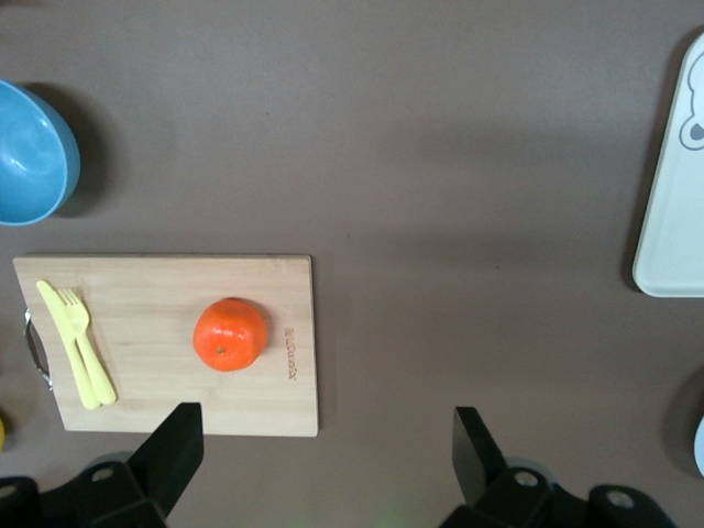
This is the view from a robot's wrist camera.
What width must the gripper clear to close on the orange near x=231, y=329? Answer: 7.3 cm
From the blue bowl near x=40, y=160, how far is the wooden cutting board near x=145, y=301? Answer: 17.7 cm
